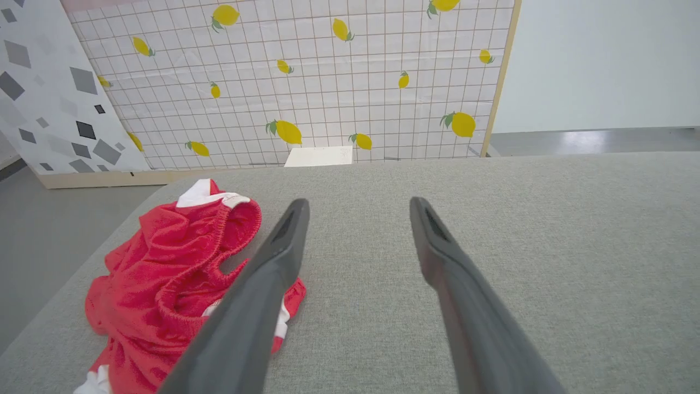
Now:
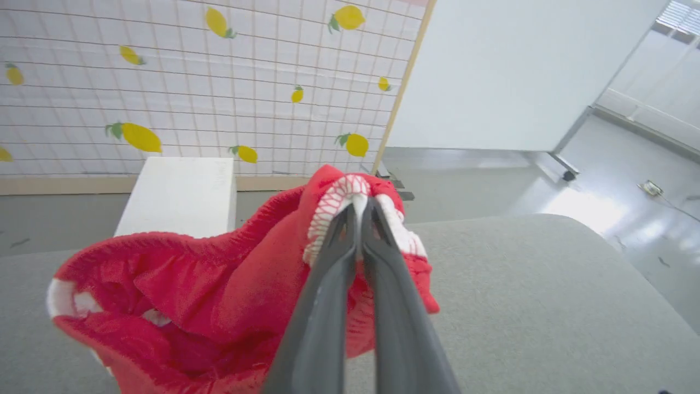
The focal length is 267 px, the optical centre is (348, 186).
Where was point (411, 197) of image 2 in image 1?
hidden
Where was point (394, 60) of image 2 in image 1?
[493, 31]
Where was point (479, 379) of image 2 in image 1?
[609, 241]
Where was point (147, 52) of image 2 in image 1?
[294, 62]
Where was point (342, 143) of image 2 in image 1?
[447, 124]
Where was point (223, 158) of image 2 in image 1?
[345, 146]
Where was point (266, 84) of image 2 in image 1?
[377, 74]
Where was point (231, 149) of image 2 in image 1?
[350, 137]
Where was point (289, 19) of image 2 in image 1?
[394, 14]
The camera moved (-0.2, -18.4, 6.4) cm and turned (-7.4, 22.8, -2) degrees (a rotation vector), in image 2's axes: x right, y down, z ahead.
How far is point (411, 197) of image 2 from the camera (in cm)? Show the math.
Match in image 1: hidden, so can't triangulate
Depth by eye ~ 105.3 cm
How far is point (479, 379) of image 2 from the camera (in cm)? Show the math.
Match in image 1: (609, 241)
Lens distortion: too large to triangulate
Depth by eye ~ 27.6 cm
